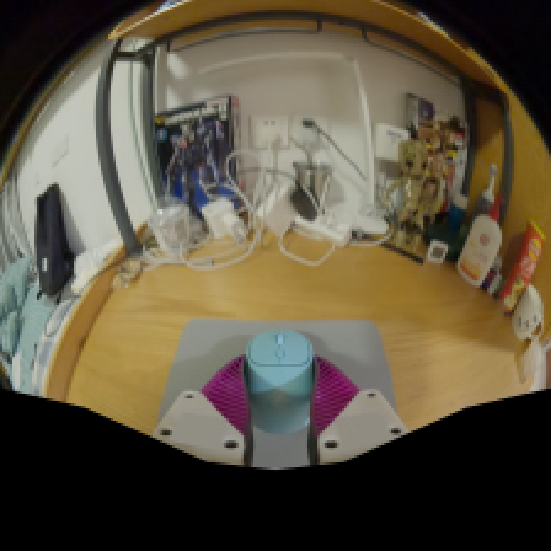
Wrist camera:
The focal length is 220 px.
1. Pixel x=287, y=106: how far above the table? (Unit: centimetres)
Approx. 27.3cm.
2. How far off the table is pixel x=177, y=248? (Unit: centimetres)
Approx. 1.8cm.
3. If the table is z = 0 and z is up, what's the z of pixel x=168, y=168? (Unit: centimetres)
Approx. 15.7cm.
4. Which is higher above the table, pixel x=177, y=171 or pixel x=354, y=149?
Pixel x=354, y=149.
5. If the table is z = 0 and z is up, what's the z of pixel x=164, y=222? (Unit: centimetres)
Approx. 7.6cm.
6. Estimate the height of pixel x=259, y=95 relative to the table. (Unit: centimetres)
Approx. 30.6cm.
